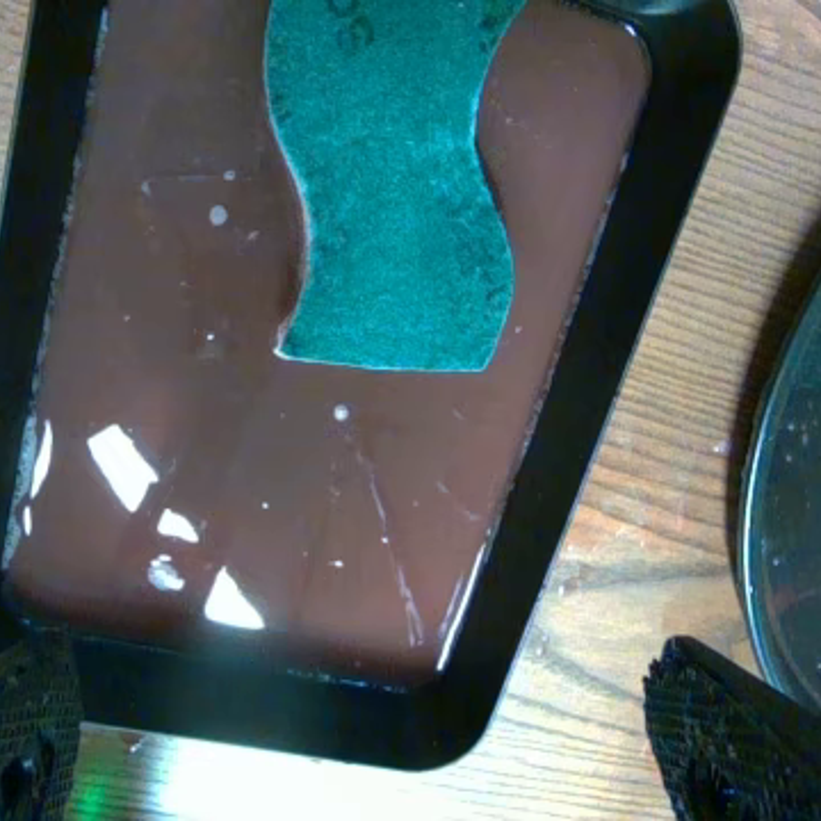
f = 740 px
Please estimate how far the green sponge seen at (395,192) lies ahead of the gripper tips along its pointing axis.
approximately 151 mm

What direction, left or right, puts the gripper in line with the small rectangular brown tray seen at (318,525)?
left

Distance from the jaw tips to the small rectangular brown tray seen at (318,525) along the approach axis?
approximately 156 mm

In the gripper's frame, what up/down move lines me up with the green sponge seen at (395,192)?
up 35 mm

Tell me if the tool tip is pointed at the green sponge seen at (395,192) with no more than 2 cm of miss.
no

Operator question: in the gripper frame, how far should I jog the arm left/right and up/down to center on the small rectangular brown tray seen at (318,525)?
left 18 mm; down 85 mm

